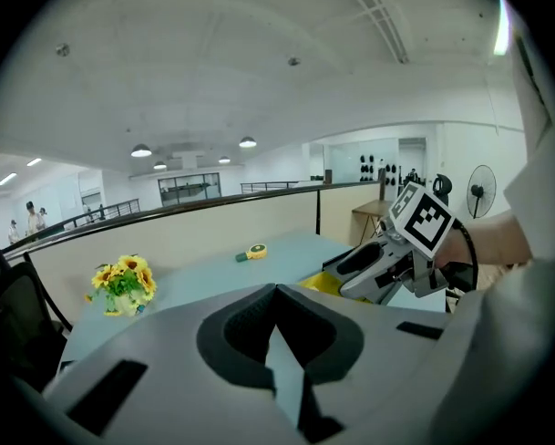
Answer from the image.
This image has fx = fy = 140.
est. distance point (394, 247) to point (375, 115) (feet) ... 11
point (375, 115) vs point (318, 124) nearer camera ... point (375, 115)
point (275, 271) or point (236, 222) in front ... point (275, 271)
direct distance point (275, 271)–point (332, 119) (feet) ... 12
